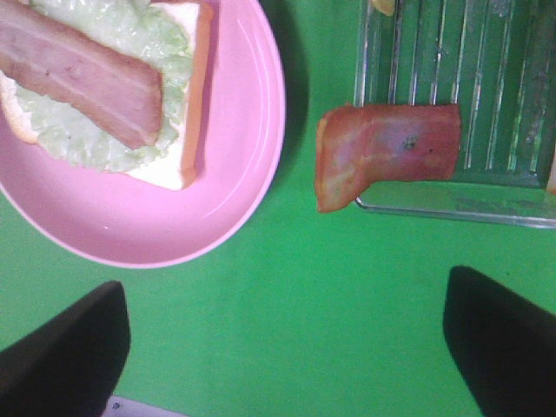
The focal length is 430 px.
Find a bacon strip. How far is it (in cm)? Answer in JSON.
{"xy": [50, 58], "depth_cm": 25.6}
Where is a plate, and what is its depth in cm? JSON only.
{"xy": [116, 221], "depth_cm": 30.1}
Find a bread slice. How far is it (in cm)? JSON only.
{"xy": [172, 171], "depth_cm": 26.1}
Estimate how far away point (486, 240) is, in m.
0.256
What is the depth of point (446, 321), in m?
0.120
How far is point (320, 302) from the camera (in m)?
0.291
